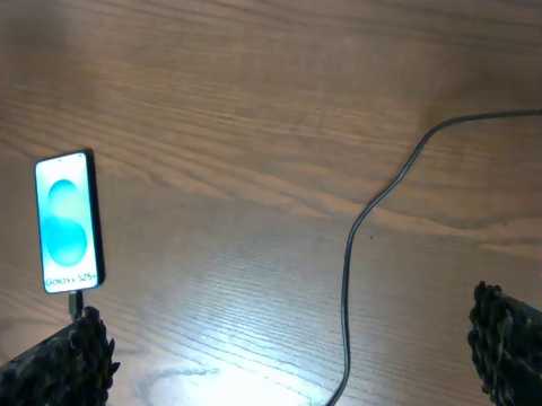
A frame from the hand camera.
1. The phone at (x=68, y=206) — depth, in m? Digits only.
0.419
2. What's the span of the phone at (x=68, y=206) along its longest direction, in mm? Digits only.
156
